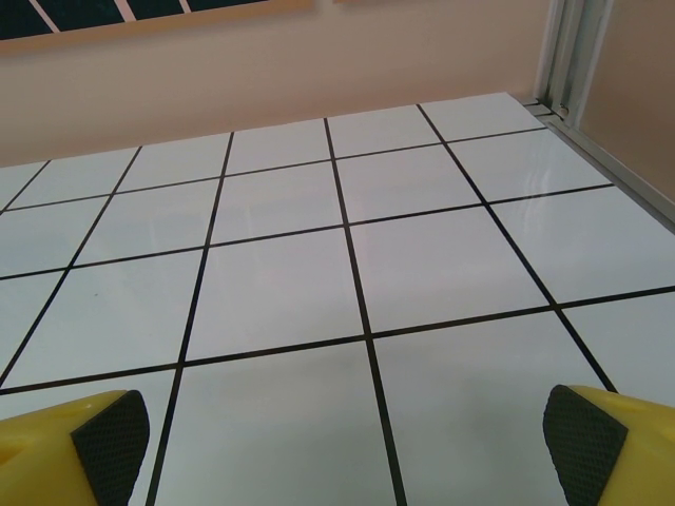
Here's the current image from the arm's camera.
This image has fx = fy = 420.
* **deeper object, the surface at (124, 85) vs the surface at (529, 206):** The surface at (124, 85).
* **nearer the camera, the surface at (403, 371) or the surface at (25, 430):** The surface at (25, 430).
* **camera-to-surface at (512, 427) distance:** 175 mm.
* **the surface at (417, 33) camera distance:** 420 mm.
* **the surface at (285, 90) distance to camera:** 444 mm.
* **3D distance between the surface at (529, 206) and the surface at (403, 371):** 164 mm.
